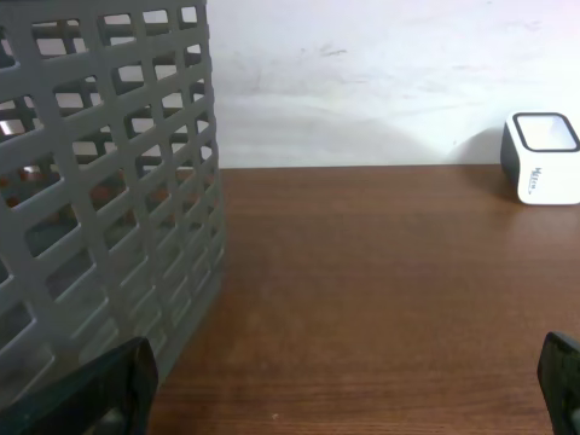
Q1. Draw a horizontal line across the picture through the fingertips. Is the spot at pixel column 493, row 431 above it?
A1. no

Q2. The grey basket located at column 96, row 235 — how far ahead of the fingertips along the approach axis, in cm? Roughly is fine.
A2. around 9 centimetres

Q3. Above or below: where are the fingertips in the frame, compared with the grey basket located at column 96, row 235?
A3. below

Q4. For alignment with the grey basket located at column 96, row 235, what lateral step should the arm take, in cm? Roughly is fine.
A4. 12 centimetres left

